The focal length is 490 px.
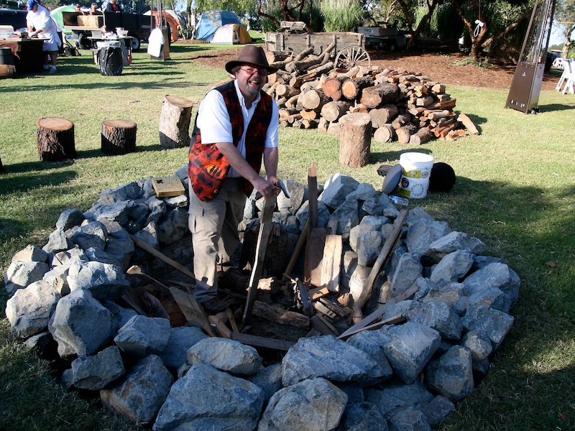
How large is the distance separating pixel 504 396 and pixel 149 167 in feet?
17.6

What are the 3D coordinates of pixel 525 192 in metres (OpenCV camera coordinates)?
(3.14, -0.30, 6.34)

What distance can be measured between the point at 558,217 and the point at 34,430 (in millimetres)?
5461

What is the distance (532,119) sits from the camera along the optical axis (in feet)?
37.6

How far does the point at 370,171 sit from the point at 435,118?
9.42 ft

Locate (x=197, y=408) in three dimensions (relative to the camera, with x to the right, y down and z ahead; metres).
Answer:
(-0.44, 0.95, 2.40)

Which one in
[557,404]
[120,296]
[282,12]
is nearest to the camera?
[557,404]

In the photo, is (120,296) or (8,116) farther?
(8,116)

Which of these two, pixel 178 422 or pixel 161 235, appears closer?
pixel 178 422

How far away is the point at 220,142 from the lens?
3.44 metres

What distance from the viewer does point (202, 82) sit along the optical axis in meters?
14.9

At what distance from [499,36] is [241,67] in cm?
1837

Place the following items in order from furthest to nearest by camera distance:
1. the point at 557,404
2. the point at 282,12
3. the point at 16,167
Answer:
the point at 282,12
the point at 16,167
the point at 557,404

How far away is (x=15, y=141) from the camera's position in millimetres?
7813

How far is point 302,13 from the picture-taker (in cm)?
2365

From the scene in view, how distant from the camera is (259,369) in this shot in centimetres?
284

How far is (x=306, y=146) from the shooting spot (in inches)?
326

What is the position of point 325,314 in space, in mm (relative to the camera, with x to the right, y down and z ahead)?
(318, 830, 4081)

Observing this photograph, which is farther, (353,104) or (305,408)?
(353,104)

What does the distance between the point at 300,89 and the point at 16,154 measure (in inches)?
217

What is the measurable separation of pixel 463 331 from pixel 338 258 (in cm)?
154

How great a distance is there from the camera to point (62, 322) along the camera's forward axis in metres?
2.69

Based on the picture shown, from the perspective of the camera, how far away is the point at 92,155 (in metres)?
7.35
